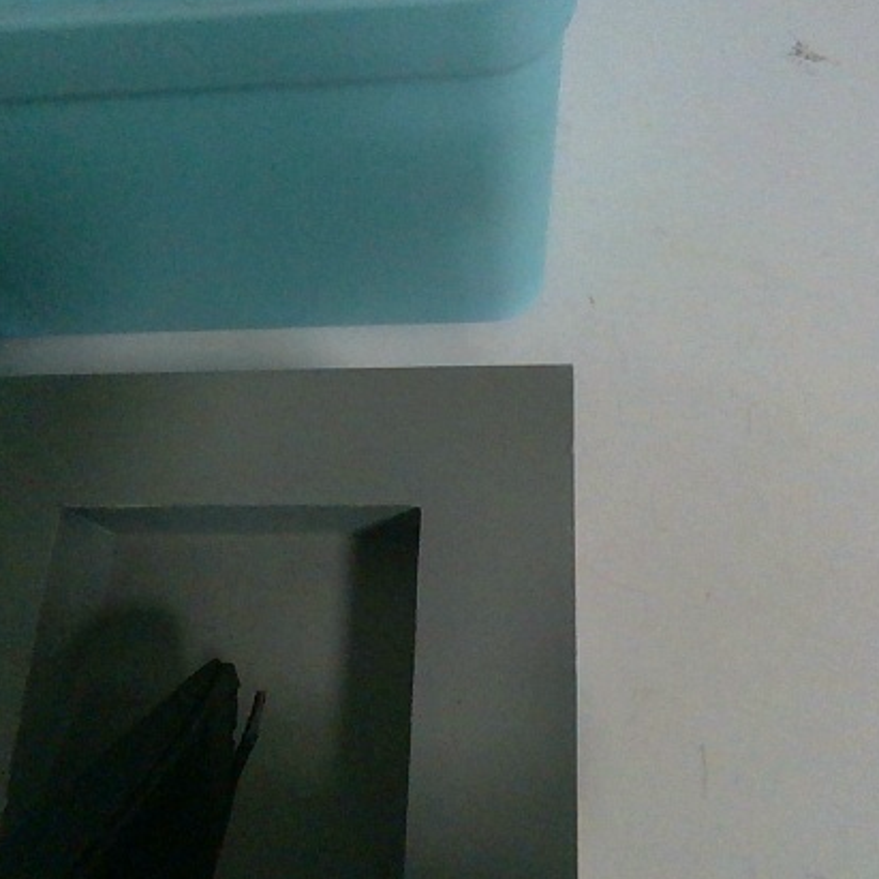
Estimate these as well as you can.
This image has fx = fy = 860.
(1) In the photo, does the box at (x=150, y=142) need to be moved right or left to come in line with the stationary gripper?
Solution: Right
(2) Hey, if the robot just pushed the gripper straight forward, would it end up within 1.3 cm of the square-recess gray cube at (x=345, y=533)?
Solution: No
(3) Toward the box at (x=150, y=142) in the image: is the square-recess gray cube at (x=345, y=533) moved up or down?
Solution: Up
